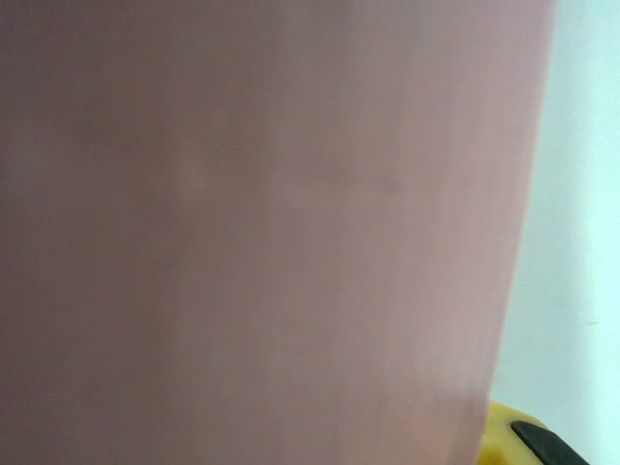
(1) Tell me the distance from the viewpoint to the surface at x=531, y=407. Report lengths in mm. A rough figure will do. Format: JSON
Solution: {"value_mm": 202}
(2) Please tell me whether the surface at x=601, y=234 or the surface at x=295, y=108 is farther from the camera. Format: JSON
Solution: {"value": "surface at x=601, y=234"}
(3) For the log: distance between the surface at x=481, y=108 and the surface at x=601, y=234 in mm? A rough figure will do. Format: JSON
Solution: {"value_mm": 97}
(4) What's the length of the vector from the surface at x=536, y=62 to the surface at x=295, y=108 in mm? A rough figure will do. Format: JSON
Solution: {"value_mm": 123}
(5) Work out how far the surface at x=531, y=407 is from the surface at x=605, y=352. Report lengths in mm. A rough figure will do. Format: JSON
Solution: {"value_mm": 53}
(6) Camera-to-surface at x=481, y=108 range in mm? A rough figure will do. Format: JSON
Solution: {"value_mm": 183}
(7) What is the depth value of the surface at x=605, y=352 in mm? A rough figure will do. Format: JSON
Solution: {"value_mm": 208}
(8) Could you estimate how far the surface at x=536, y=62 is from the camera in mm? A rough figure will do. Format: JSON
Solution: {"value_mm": 185}
